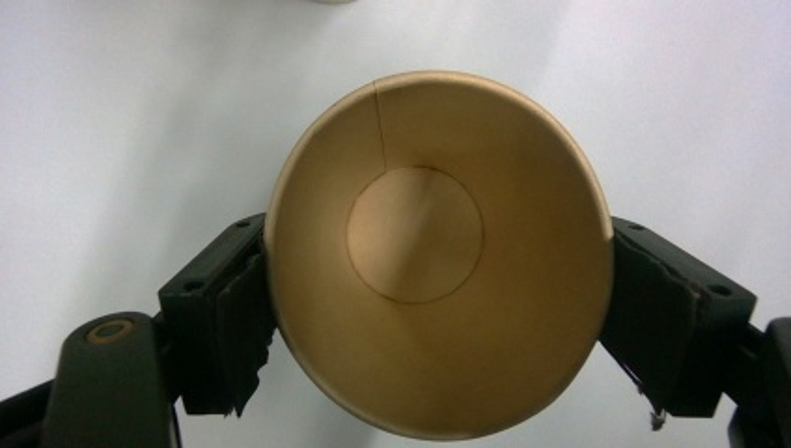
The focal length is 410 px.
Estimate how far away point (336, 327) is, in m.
0.10
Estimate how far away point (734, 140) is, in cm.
16.4
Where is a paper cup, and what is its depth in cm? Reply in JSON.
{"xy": [439, 252], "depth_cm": 15.7}
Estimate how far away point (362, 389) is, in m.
0.09
